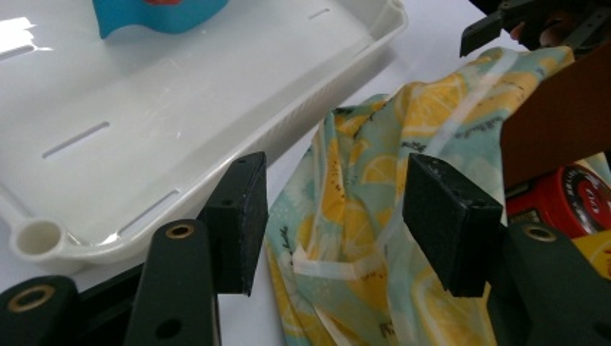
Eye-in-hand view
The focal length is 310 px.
is the camera less than 40 centimeters away from the spot at pixel (353, 163) Yes.
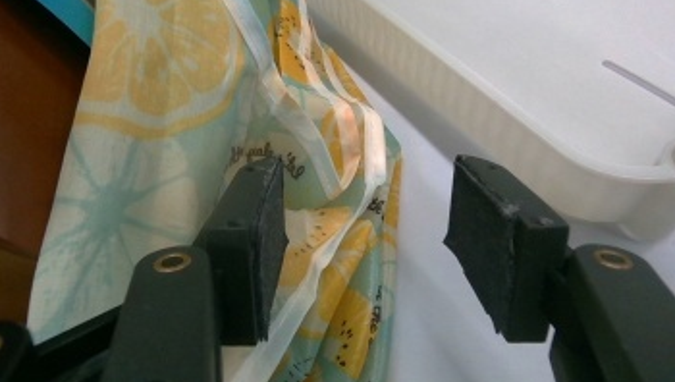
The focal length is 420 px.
is the camera less than 20 centimeters away from the spot at pixel (548, 272) Yes.
